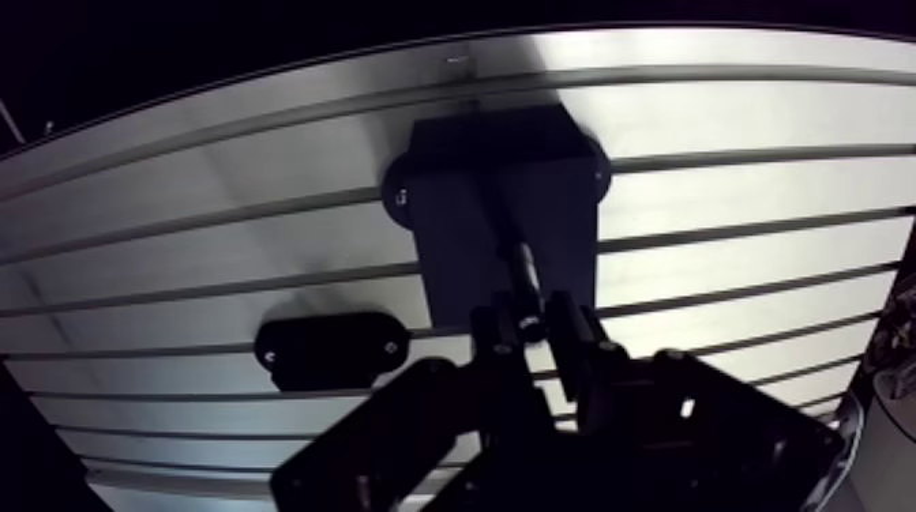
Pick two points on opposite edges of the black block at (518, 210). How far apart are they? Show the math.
Real span ~ 7.9 cm
Endpoints: (407, 229), (603, 197)
Span in pixels = sqrt((603 - 407)**2 + (229 - 197)**2) = 199 px
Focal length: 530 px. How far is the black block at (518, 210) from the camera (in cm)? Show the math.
Distance from the camera = focal length * real span / span in pixels = 530 * 7.9 / 199 = 21.0 cm
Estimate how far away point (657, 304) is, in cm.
31.7
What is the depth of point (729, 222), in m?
0.279
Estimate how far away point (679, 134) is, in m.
0.250
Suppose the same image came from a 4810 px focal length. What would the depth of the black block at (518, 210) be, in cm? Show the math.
Distance from the camera = focal length * real span / span in pixels = 4810 * 7.9 / 199 = 190.9 cm
